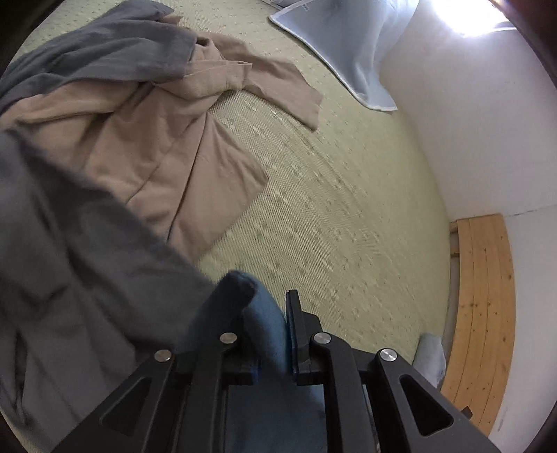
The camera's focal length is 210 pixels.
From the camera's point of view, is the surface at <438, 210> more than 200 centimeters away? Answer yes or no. no
